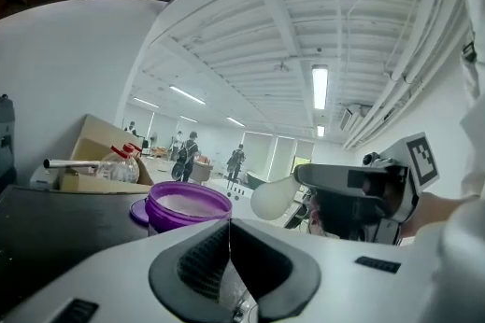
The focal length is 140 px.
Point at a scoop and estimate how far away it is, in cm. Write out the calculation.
Position in the image: (275, 195)
Edge pixels: (253, 212), (297, 183)
Size in pixels = sqrt((297 - 253)^2 + (212 - 183)^2) = 53 px
Physical size: about 6.6 cm
Distance = focal length * physical size / size in pixels = 140 * 6.6 / 53 = 17.4 cm
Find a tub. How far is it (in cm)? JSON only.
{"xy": [187, 203], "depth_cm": 31.9}
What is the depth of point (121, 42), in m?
0.913
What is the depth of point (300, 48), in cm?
144.3
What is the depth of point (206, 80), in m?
3.130
